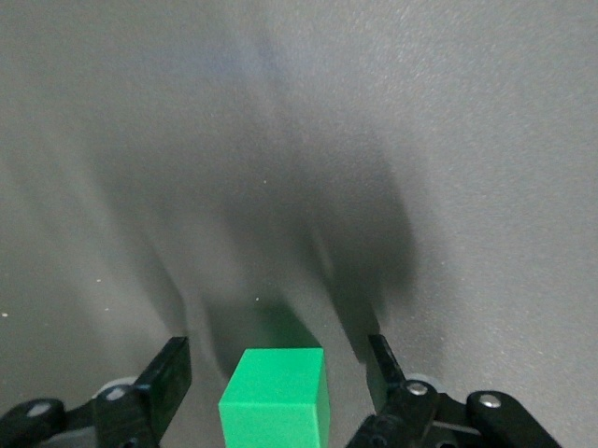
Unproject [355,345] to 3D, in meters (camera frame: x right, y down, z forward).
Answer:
(0.022, 0.048, 0.148)

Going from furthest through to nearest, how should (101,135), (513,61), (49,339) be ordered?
(49,339), (101,135), (513,61)

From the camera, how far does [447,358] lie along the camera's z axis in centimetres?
14.3

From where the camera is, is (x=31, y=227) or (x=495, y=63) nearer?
(x=495, y=63)

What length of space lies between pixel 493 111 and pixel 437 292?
6.7 cm

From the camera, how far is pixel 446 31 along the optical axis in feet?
0.377

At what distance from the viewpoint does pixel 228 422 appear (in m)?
0.126

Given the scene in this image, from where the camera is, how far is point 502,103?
11.8cm

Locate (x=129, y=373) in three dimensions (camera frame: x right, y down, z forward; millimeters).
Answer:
(-79, 67, 165)

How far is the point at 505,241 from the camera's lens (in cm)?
12.9

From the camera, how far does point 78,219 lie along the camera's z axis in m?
0.149

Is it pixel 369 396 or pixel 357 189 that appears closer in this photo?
pixel 357 189

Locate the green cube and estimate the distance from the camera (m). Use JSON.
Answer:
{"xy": [275, 406], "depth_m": 0.123}

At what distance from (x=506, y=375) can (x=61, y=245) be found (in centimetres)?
19.1

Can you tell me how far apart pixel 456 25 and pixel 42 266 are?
187mm

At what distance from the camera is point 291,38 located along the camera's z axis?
4.79 inches

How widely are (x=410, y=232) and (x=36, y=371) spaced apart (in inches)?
7.23

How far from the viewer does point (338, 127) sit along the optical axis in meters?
0.127
